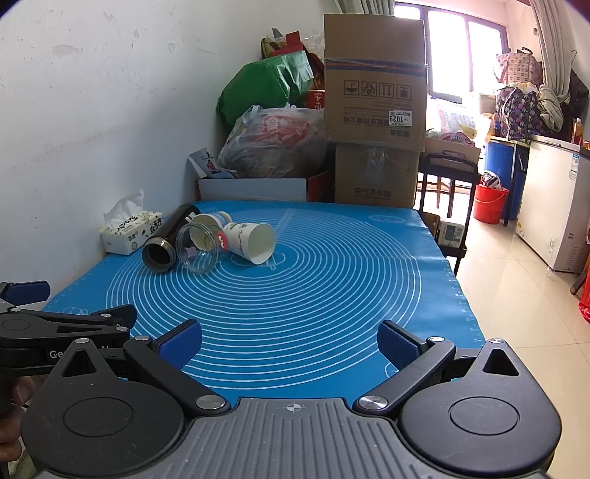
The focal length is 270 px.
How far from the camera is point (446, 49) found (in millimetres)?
2109

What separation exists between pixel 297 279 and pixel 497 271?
143.0 cm

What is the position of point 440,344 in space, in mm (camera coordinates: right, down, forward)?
(51, 30, 84)

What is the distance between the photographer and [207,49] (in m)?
0.73

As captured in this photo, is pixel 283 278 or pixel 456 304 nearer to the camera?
pixel 456 304

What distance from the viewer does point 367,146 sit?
705 mm

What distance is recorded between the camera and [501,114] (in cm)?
159.8

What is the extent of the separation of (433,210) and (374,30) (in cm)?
58.3

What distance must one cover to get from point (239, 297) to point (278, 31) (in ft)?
5.30

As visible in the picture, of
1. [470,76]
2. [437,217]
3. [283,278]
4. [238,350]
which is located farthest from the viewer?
[470,76]

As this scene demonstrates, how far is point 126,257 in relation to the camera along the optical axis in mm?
492

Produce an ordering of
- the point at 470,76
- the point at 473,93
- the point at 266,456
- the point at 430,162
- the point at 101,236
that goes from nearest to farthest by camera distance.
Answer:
the point at 266,456
the point at 101,236
the point at 430,162
the point at 473,93
the point at 470,76

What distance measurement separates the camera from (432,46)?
2.15m

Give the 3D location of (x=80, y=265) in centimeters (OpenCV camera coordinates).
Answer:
(-44.4, 1.3, 44.2)

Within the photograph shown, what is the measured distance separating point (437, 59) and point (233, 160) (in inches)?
118.09

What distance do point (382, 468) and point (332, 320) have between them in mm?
295

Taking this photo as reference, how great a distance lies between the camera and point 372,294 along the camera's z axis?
372 millimetres

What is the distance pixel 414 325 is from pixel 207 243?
37.6 cm

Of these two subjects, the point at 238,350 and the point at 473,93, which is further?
the point at 473,93

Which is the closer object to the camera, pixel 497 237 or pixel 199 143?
pixel 199 143

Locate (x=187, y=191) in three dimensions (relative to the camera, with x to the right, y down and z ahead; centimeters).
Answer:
(-34.4, -21.4, 81.8)

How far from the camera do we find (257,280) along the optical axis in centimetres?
41.3

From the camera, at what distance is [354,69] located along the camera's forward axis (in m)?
0.55
